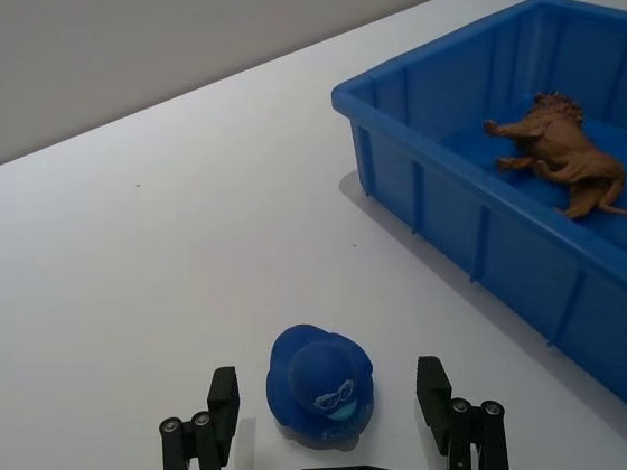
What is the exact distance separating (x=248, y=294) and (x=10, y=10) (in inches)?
13.49

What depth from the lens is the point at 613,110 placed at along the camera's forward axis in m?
0.284

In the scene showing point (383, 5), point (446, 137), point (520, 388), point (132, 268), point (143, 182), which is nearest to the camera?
point (520, 388)

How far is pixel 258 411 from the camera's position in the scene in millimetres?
202

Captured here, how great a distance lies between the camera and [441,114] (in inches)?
11.88

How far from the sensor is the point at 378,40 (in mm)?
471

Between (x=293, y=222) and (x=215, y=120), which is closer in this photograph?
(x=293, y=222)

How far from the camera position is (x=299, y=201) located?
0.993 feet

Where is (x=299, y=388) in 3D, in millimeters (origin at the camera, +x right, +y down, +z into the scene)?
(-5, 54, 156)

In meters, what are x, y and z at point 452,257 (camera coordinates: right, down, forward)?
(0.074, 0.012, 0.237)

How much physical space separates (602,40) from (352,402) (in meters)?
0.268

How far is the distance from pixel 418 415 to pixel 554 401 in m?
0.055

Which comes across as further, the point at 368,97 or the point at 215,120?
the point at 215,120

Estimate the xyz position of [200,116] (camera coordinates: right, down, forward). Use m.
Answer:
(-0.107, -0.112, 0.415)

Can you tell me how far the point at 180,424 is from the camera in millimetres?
156

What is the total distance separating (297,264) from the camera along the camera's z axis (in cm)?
26.2

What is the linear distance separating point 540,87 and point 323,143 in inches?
6.46

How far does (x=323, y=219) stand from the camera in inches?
11.25

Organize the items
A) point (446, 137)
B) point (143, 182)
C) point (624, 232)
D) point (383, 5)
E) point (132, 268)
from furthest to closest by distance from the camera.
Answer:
1. point (383, 5)
2. point (143, 182)
3. point (446, 137)
4. point (132, 268)
5. point (624, 232)

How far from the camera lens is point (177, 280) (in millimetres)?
269

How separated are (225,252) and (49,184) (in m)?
0.206

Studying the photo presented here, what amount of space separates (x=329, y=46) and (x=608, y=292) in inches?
16.10

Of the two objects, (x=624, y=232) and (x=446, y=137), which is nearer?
(x=624, y=232)
